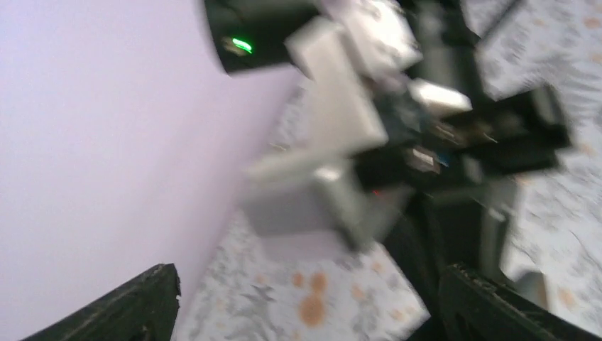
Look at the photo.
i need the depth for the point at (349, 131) 71 millimeters
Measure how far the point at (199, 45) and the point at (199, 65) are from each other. 36 millimeters
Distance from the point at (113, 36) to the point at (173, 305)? 509 millimeters
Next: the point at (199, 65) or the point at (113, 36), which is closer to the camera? the point at (113, 36)
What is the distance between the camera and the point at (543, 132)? 100 millimeters
